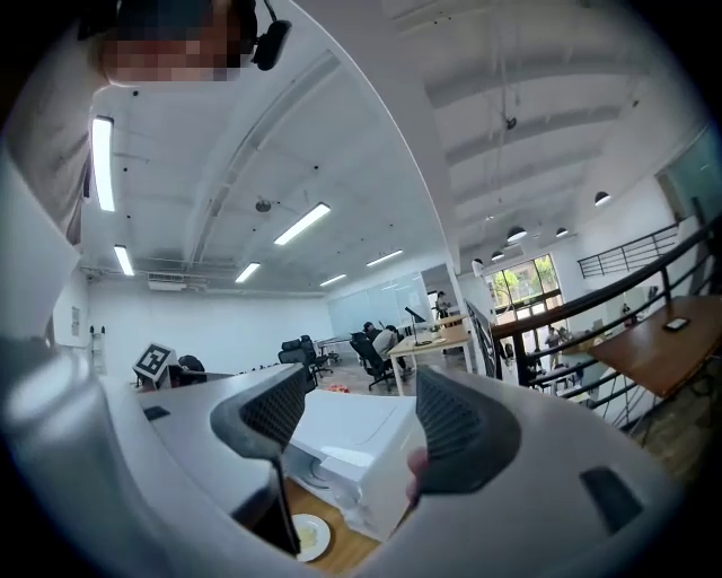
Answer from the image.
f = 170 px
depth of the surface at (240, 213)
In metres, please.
2.794 m
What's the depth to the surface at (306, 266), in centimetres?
604.2 cm
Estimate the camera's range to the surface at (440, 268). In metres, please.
5.258 m
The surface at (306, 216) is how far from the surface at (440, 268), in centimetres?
452.4 cm
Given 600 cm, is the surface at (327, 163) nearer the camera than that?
yes
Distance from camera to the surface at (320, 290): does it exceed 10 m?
no
